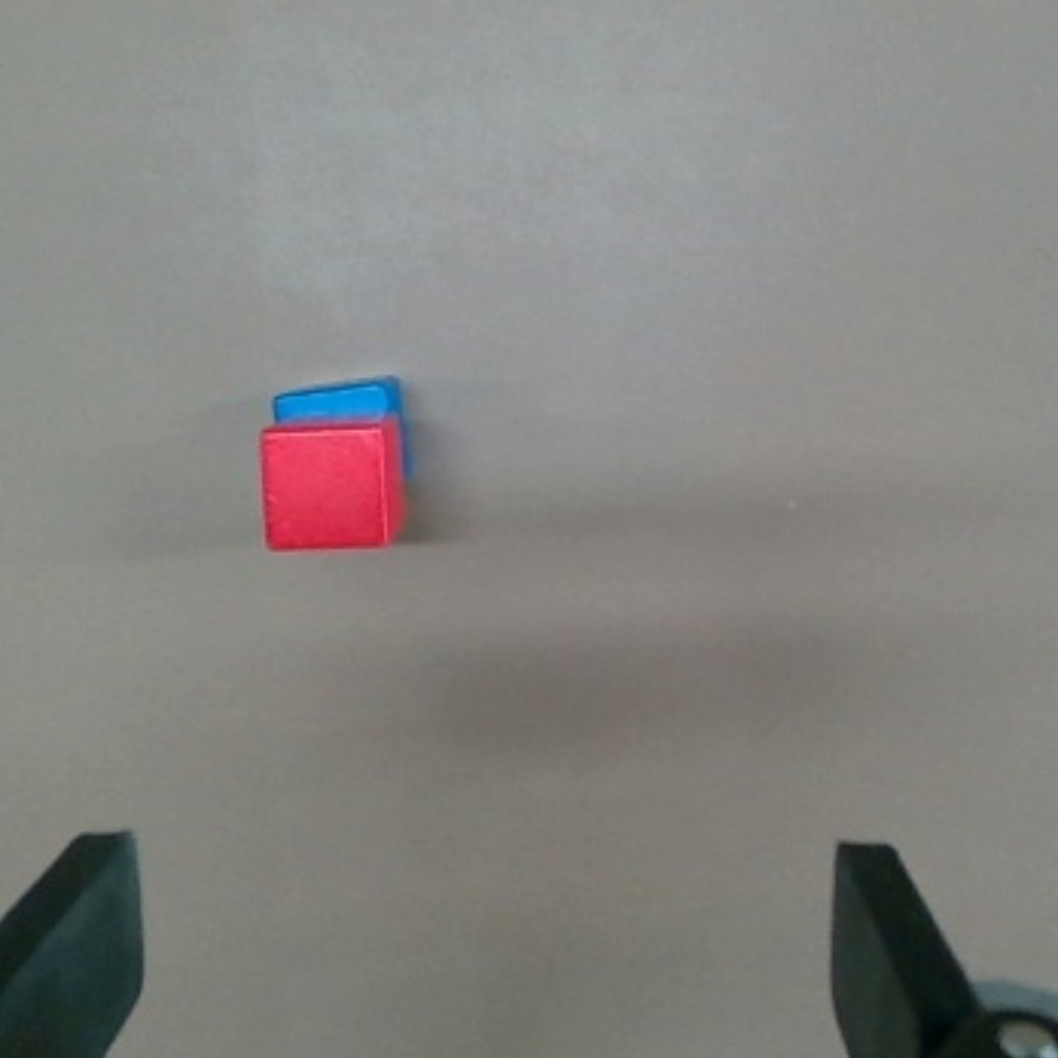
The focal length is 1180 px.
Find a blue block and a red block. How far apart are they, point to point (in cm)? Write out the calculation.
Blue block: at (346, 400), depth: about 51.3 cm
Red block: at (333, 477), depth: about 46.1 cm
Difference in the image plane: about 3.2 cm
Depth difference = 51.3 - 46.1 = 5.2 cm
Total distance = sqrt(difference in the image plane^2 + depth difference^2) = sqrt(3.2^2 + 5.2^2) = 6.1 cm
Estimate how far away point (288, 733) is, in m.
0.58
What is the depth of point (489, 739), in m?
0.58
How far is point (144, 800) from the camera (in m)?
0.58
